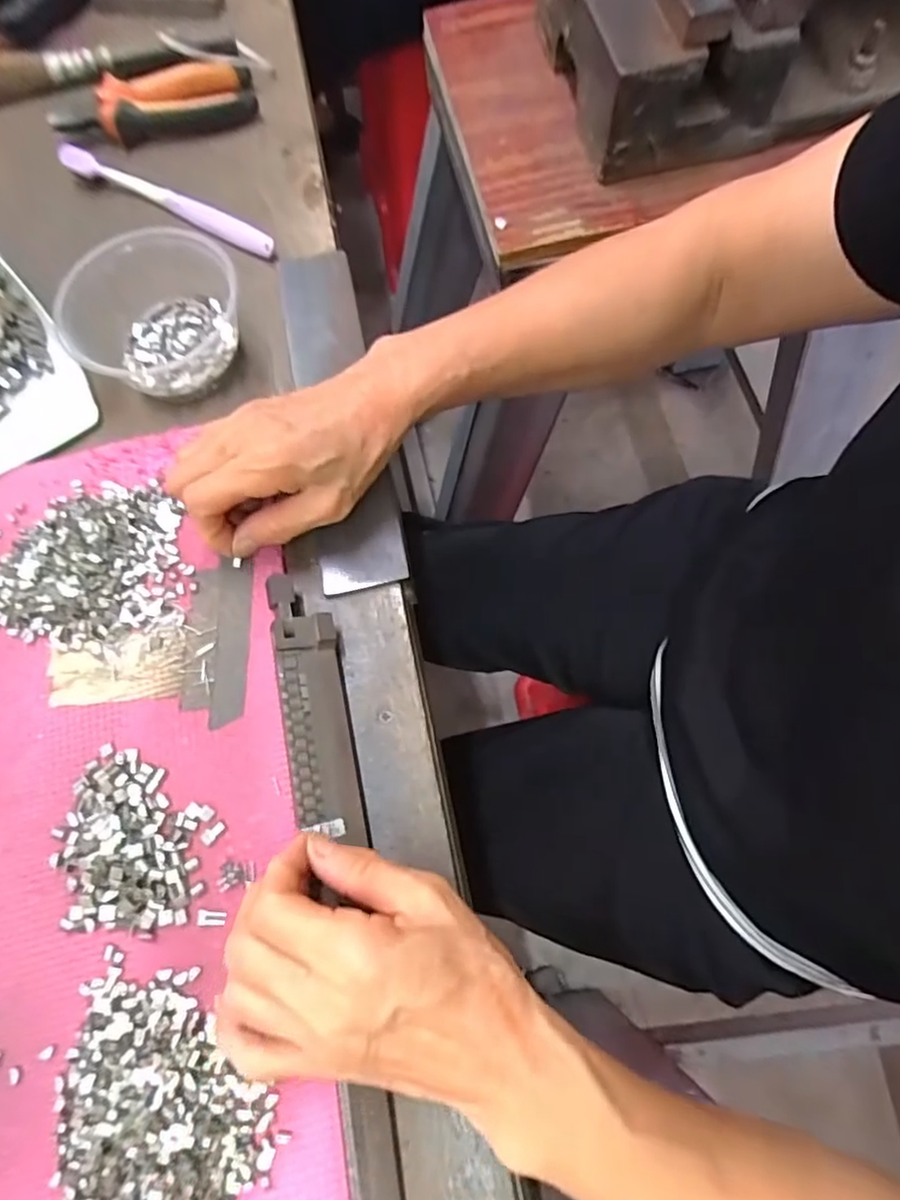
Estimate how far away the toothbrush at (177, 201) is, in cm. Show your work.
Edge pixels: (57, 152), (276, 250)
Actual size parallel to the image plane ≈ 17.3 cm
Apparent size = √((276 − 57)² + (250 − 152)²) = 240 px
Focal length ≈ 620 px
Depth = focal length × actual size ÷ apparent size = 620 × 17.3 ÷ 240 = 44.7 cm
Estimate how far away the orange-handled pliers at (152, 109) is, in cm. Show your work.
Edge pixels: (48, 123), (254, 90)
Actual size parallel to the image plane ≈ 15.9 cm
Apparent size = √((254 − 48)² + (123 − 90)²) = 209 px
Depth = focal length × actual size ÷ apparent size = 620 × 15.9 ÷ 209 = 47.2 cm
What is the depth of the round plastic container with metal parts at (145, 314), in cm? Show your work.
Edge pixels: (52, 314), (237, 314)
Actual size parallel to the image plane ≈ 11.5 cm
Apparent size = 237 − 52 = 185 px
Depth = focal length × actual size ÷ apparent size = 620 × 11.5 ÷ 185 = 38.5 cm
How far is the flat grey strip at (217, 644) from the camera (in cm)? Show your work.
Edge pixels: (224, 559), (210, 729)
Actual size parallel to the image plane ≈ 9.4 cm
Apparent size = √((224 − 210)² + (729 − 559)²) = 171 px
Depth = focal length × actual size ÷ apparent size = 620 × 9.4 ÷ 171 = 34.1 cm
